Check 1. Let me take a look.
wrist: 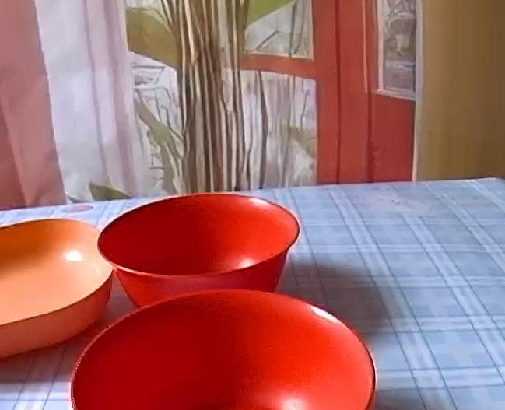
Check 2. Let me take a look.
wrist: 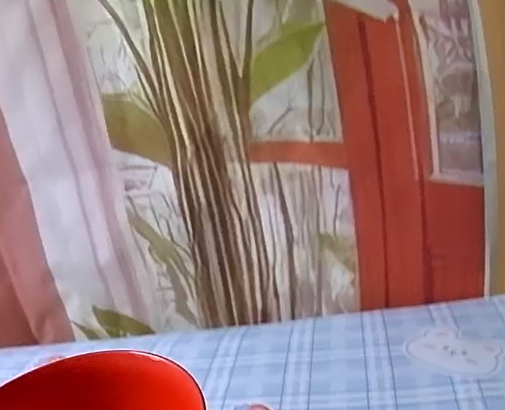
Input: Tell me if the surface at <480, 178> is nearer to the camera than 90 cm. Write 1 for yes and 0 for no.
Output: 1
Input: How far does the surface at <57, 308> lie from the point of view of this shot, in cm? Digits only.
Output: 54.6
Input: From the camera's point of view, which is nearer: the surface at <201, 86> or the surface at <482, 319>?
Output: surface at <482, 319>
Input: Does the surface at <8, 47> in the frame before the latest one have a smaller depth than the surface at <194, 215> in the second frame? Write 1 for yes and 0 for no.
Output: 0
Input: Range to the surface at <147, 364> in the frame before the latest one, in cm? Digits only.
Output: 24.7
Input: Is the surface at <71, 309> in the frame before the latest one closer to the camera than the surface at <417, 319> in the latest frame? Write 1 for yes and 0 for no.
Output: 1
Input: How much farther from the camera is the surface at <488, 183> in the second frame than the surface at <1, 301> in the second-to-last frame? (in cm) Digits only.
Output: 5.7
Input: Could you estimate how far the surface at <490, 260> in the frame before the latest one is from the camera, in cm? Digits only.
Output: 41.3
